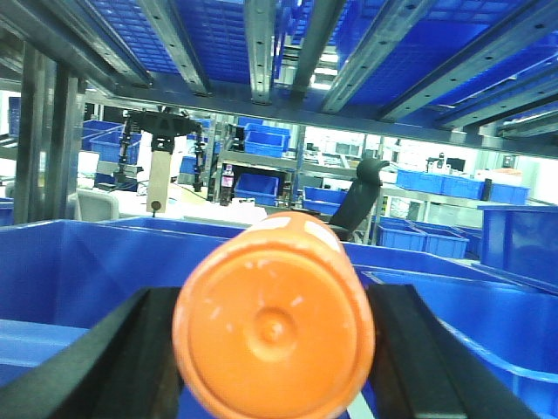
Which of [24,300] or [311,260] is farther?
[24,300]

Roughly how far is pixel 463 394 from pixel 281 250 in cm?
4.4

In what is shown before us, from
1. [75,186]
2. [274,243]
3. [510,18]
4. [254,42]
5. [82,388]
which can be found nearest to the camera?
[82,388]

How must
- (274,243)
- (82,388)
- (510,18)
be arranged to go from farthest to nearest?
1. (510,18)
2. (274,243)
3. (82,388)

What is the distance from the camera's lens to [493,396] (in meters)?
0.077

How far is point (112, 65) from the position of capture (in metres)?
0.954

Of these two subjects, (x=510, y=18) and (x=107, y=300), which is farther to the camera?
(x=107, y=300)

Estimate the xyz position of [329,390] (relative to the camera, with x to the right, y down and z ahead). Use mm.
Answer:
(12, 42, 91)

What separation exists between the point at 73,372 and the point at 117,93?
3.418ft

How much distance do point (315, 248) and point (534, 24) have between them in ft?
1.700

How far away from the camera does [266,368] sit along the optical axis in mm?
92

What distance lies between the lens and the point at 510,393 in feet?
0.275

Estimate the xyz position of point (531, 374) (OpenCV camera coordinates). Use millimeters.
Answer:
(176, 123, 292)

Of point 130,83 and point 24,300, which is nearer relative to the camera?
point 24,300

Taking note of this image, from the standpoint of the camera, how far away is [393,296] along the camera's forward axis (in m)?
0.106

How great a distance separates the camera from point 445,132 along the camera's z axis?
1.074 meters

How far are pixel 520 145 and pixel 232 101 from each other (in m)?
0.726

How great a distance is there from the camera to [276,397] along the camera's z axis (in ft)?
0.297

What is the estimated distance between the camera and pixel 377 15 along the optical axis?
563 millimetres

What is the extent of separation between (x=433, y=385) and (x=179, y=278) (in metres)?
0.622

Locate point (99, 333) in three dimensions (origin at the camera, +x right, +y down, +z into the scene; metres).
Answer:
(-0.038, 0.032, 0.097)

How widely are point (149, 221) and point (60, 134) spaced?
289 millimetres

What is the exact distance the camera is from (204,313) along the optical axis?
0.095m
